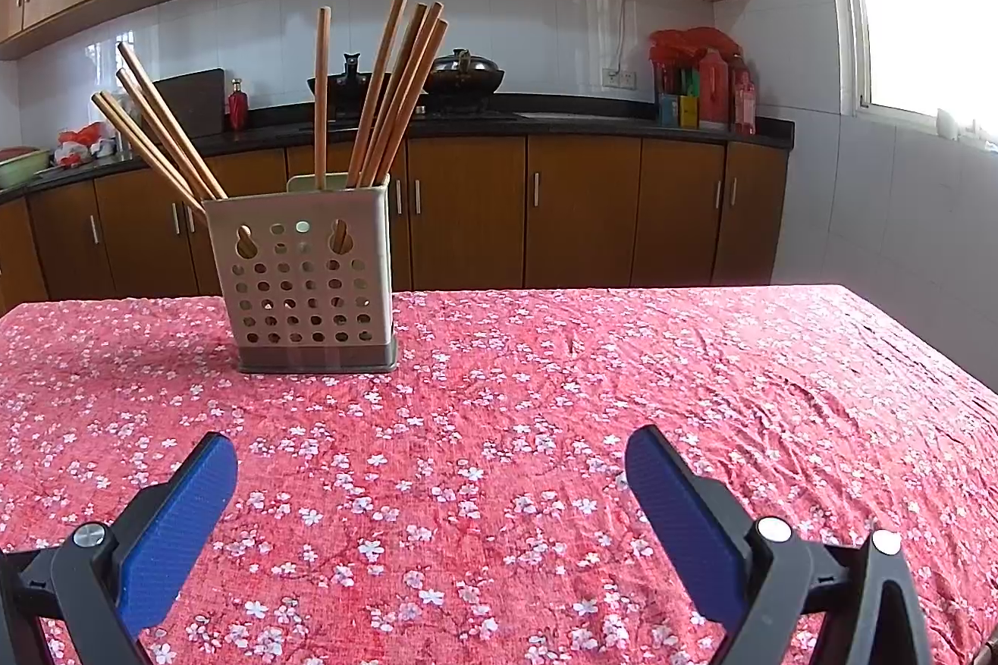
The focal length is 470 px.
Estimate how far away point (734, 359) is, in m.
0.355
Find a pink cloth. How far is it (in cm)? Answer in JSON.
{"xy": [431, 585], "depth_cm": 18.7}
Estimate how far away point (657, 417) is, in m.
0.291
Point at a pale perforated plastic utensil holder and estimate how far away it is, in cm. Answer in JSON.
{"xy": [304, 308], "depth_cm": 33.9}
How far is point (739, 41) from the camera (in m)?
1.611
